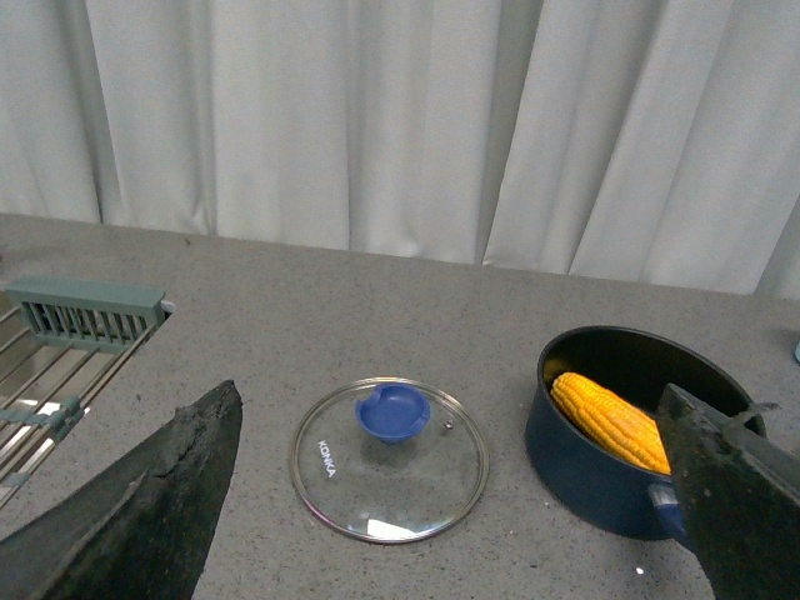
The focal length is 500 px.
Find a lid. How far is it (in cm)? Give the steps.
Location: (389, 458)
Endpoints: (294, 437), (485, 484)
Size in the image = √((485 − 294)² + (484 − 437)²) = 197 px
Actual size ≈ 16.9 cm
Distance = focal length × actual size ÷ size in the image = 500 × 16.9 ÷ 197 = 42.9 cm
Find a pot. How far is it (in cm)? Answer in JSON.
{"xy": [599, 468], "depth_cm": 35.1}
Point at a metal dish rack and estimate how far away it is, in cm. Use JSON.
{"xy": [63, 350], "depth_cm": 61.9}
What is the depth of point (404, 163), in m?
0.661
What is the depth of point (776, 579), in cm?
7.1
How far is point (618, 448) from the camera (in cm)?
37.0
